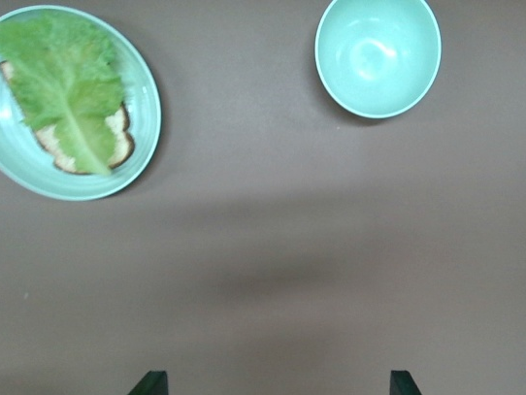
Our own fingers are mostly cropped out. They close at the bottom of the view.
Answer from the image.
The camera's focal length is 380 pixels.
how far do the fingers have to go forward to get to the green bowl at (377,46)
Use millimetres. 291 millimetres.
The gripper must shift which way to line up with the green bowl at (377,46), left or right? Right.
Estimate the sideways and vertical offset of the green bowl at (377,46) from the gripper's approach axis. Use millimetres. 94 millimetres right, 258 millimetres up.
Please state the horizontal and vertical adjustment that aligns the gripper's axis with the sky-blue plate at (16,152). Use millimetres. 314 millimetres left, 134 millimetres up.
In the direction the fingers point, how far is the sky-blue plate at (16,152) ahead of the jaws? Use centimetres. 26.8 centimetres.
